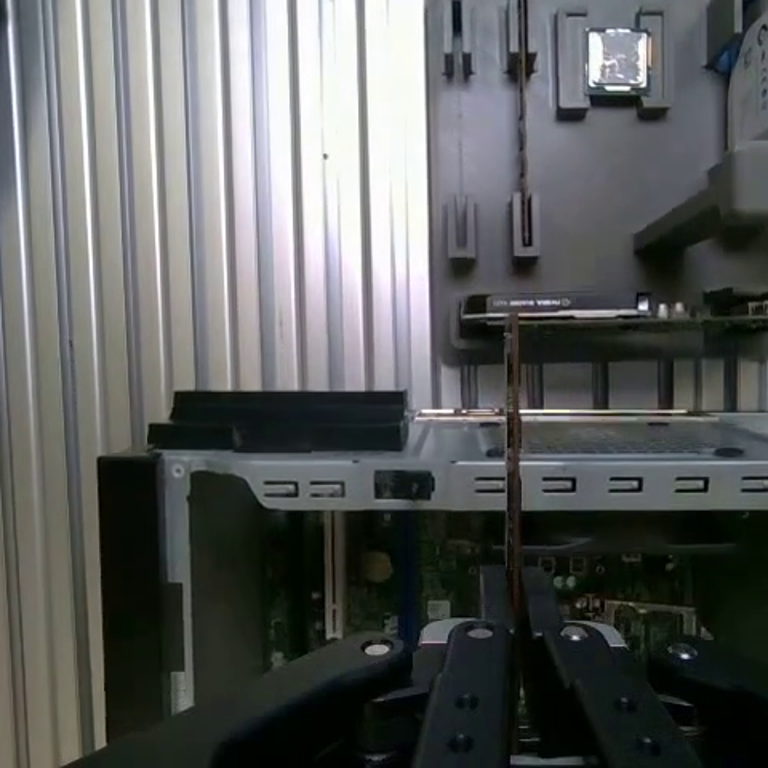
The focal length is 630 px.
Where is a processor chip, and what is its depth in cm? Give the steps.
Pixel: (618, 52)
Edge pixels: (586, 61), (647, 61)
Size in the image = 647 − 586 = 61 px
Physical size ≈ 3.4 cm
Depth = focal length × physical size ÷ size in the image = 630 × 3.4 ÷ 61 = 35.1 cm
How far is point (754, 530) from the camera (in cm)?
30.1
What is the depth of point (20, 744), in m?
0.379
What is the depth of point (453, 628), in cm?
11.6
